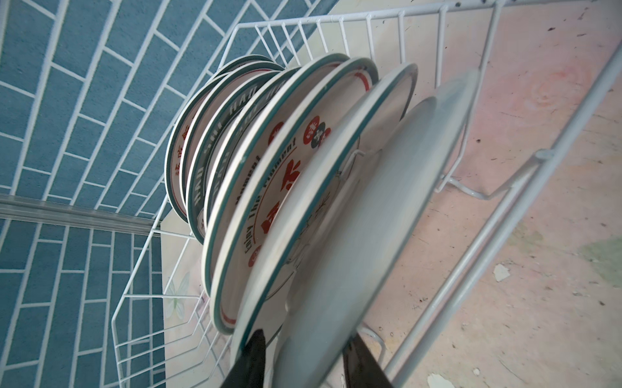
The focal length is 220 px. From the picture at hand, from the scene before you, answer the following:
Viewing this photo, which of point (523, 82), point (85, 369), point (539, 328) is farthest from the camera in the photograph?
point (85, 369)

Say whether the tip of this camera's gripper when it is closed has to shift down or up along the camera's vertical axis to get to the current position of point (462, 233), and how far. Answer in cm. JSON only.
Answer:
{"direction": "up", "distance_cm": 3.4}

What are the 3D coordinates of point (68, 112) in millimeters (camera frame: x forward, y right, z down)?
(356, -381, -154)

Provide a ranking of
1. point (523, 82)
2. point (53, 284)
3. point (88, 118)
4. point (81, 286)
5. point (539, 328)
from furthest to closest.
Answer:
point (81, 286)
point (53, 284)
point (88, 118)
point (523, 82)
point (539, 328)

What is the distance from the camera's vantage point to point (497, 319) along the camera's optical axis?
0.17m

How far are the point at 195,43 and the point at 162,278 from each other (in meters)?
0.47

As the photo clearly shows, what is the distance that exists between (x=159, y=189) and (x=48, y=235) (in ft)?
0.72

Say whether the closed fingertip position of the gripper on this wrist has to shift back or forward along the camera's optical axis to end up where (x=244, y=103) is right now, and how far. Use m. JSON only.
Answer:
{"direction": "forward", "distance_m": 0.074}

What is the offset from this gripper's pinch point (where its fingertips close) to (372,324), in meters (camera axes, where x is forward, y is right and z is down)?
(0.125, 0.071, 0.054)

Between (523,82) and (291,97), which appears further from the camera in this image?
(523,82)

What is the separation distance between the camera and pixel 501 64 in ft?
0.64

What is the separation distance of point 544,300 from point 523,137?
11.8 centimetres

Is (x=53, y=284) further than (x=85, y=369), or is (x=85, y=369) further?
(x=53, y=284)

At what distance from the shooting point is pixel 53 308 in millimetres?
408

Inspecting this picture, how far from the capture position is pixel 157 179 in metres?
0.52

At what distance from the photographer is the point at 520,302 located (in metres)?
0.16

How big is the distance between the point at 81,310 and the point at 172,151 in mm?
462

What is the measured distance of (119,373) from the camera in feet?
1.40

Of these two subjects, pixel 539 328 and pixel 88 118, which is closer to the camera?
pixel 539 328

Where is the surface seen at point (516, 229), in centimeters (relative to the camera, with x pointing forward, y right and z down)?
(16.9, 16.7, 1.2)

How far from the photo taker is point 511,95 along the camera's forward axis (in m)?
0.19

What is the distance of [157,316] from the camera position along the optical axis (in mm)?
526

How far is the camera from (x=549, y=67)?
17.7 cm

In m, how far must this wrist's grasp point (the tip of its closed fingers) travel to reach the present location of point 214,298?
0.04

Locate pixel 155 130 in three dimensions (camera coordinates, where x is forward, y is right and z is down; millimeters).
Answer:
(428, -288, -150)

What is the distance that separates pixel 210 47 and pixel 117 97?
17.5 centimetres

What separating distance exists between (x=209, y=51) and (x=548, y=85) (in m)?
0.42
